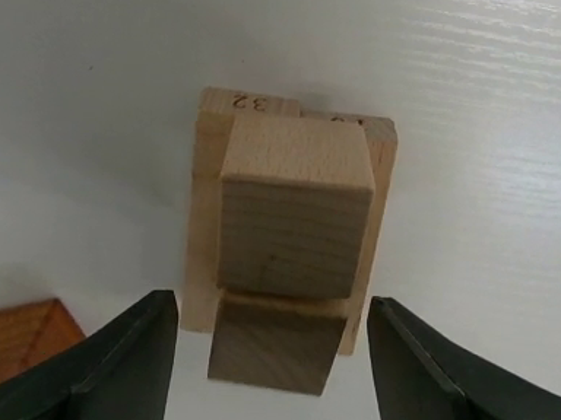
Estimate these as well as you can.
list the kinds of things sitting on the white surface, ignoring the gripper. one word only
Blocks
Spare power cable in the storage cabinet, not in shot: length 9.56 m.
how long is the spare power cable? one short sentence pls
The spare power cable is 9.56 m long.
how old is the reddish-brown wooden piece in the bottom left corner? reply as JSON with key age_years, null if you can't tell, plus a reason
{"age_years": null, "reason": "can't tell age from a photo"}
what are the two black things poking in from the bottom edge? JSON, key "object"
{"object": "gripper fingers"}
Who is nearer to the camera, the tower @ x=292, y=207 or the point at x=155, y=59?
the tower @ x=292, y=207
